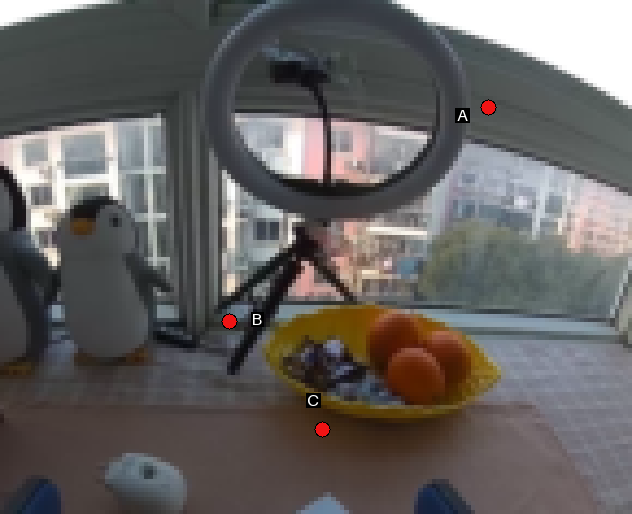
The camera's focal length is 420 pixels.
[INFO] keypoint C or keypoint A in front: keypoint C
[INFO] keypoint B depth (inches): 23
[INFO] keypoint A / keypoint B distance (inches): 19
